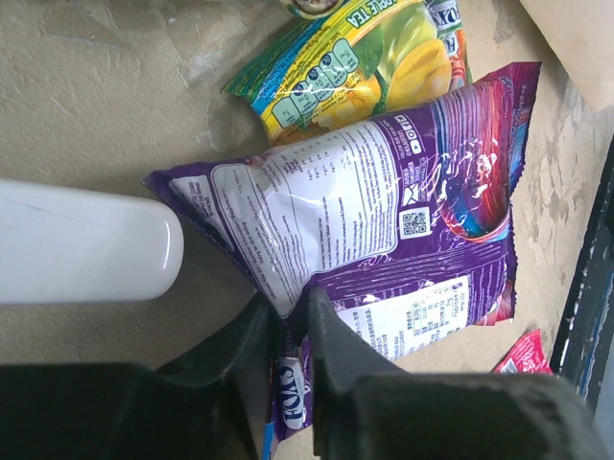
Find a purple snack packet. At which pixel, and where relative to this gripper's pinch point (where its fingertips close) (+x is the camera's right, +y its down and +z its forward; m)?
(383, 211), offset (0.033, -0.032, -0.019)

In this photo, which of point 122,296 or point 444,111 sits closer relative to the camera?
point 122,296

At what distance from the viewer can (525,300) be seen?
12.56 inches

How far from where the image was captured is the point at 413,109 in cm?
13.5

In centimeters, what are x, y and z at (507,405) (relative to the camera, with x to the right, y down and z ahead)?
(1.6, 1.4, 3.1)

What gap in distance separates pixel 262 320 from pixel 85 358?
66 millimetres

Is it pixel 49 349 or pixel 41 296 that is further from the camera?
pixel 49 349

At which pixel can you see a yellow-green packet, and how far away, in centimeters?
[356, 66], 14.6 centimeters

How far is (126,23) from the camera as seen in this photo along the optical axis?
0.127m

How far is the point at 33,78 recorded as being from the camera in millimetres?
113

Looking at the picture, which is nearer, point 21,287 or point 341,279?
point 21,287

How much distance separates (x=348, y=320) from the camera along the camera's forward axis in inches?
5.42

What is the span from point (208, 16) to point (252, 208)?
86mm

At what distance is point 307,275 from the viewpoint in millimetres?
126

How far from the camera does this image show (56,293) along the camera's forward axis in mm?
86

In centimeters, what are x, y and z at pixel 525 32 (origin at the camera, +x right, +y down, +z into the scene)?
(17.2, -16.2, 29.7)

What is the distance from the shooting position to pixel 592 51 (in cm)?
26.6

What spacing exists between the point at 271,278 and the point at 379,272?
4.3 centimetres
